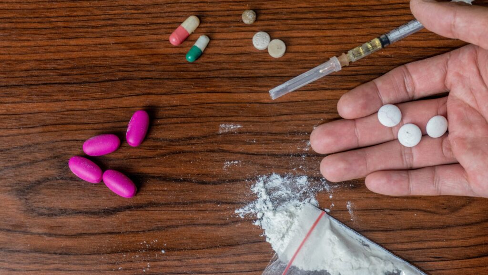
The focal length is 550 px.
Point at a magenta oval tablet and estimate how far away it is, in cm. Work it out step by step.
Position in the image: (101, 145)
Edges: (83, 149), (120, 140)
Apparent span = sqrt((120 - 83)**2 + (149 - 140)**2) = 38 px
Real span ~ 2.0 cm
Depth = focal length * real span / apparent span = 550 * 2.0 / 38 = 28.9 cm
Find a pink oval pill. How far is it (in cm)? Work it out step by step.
Position in the image: (137, 128)
Edges: (131, 146), (143, 111)
Apparent span = sqrt((143 - 131)**2 + (146 - 111)**2) = 37 px
Real span ~ 1.9 cm
Depth = focal length * real span / apparent span = 550 * 1.9 / 37 = 28.2 cm
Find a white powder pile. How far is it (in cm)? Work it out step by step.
Position in the image: (280, 205)
Edges: (262, 228), (305, 176)
Apparent span = sqrt((305 - 262)**2 + (228 - 176)**2) = 67 px
Real span ~ 3.6 cm
Depth = focal length * real span / apparent span = 550 * 3.6 / 67 = 29.6 cm
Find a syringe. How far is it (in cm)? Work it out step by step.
Position in the image: (347, 59)
Edges: (270, 96), (420, 24)
Apparent span = sqrt((420 - 270)**2 + (96 - 24)**2) = 166 px
Real span ~ 8.7 cm
Depth = focal length * real span / apparent span = 550 * 8.7 / 166 = 28.8 cm
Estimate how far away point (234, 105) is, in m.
0.30
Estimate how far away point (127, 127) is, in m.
0.29
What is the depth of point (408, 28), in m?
0.29
